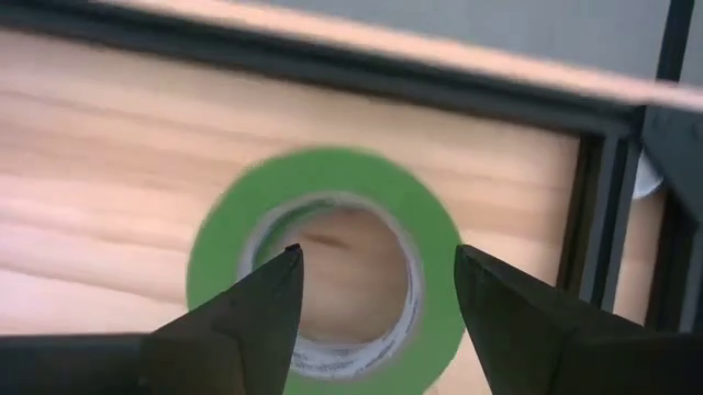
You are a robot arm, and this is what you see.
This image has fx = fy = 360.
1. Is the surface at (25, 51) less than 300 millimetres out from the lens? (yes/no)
yes
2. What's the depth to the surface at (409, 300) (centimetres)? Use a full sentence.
The range from the camera to the surface at (409, 300) is 16.6 centimetres.
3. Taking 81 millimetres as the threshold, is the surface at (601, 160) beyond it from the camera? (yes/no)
yes
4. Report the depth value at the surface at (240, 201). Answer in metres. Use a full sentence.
In camera coordinates, the surface at (240, 201) has a depth of 0.152 metres.
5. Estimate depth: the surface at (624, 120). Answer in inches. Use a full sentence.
The distance between the lens and the surface at (624, 120) is 7.3 inches.
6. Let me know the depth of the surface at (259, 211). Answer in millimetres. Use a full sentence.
The distance from the camera to the surface at (259, 211) is 152 millimetres.
